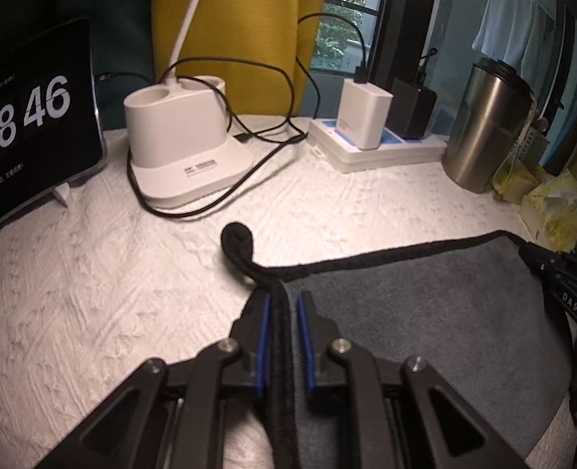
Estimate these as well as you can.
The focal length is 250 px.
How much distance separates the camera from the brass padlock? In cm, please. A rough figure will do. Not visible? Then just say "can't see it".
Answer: can't see it
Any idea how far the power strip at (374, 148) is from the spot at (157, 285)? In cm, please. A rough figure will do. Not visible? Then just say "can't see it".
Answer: 22 cm
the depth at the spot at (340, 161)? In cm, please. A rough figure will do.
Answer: 22 cm
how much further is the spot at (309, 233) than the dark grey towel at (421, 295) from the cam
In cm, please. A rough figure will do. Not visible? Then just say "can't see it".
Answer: 3 cm
